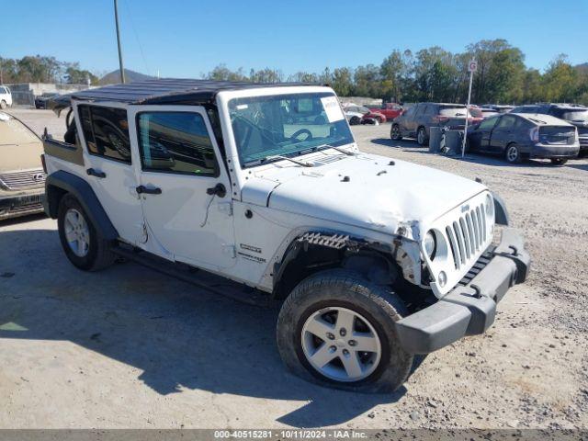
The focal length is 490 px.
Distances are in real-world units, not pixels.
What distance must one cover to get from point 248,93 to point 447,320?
7.42ft

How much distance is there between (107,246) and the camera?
4992 millimetres

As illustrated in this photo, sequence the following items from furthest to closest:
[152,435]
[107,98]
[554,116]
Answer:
[554,116] → [107,98] → [152,435]

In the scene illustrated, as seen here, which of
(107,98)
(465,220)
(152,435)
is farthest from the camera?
(107,98)

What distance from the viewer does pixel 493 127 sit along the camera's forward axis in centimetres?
1468

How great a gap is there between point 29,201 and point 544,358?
6601 millimetres

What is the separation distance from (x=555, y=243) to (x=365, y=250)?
431 cm

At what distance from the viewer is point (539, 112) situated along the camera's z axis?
1634 centimetres

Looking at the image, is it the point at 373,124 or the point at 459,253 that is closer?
the point at 459,253

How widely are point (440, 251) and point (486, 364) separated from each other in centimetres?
113

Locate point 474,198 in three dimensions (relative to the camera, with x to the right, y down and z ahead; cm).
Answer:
(141, -17, 380)

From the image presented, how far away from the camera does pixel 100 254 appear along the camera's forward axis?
16.5 feet

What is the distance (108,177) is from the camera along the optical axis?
461 centimetres

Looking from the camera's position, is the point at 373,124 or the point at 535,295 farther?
the point at 373,124

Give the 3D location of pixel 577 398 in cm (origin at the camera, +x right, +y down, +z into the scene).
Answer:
(188, 118, 323)

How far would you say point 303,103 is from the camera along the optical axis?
14.4ft

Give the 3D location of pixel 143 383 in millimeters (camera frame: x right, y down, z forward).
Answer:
(-1053, 1143, 3406)

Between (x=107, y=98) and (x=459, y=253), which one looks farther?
(x=107, y=98)

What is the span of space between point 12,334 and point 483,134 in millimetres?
14115

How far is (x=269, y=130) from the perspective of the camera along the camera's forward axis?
13.0 feet

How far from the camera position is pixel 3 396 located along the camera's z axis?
10.7 ft

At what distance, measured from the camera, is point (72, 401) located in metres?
3.21

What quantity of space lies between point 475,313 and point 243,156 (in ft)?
6.30
